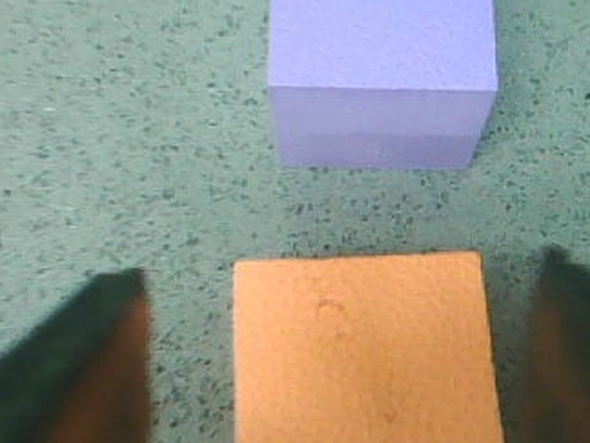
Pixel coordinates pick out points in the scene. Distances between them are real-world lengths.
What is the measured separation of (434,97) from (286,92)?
0.04 m

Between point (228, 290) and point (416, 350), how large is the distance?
8.4 centimetres

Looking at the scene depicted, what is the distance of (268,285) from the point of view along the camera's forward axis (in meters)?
0.22

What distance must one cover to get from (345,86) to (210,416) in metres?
0.10

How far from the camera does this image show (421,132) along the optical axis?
0.26 meters

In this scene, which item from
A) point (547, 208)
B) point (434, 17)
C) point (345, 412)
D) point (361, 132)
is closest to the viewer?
point (345, 412)

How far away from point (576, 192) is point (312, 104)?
9.7cm

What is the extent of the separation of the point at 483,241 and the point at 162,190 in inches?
4.06

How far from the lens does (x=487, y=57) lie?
232mm

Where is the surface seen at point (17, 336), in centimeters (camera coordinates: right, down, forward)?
(-8.3, 3.4, 27.9)

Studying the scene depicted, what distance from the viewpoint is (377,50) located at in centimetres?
23.4

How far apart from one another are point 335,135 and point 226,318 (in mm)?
65

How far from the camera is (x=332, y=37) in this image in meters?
0.24

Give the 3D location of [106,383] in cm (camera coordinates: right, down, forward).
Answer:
(-2.0, 1.7, 10.1)

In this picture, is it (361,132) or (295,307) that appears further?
(361,132)

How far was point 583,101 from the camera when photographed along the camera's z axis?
292 mm

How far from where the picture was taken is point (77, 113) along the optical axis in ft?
0.98

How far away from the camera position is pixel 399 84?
0.23 m

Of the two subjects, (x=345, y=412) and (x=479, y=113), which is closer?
(x=345, y=412)

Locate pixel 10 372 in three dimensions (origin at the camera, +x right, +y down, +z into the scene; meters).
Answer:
(-0.028, 0.014, 0.091)

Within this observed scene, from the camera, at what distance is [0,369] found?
92mm

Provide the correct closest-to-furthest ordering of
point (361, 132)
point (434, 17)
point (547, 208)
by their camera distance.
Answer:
point (434, 17) → point (361, 132) → point (547, 208)

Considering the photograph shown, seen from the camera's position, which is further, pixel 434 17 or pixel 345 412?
pixel 434 17
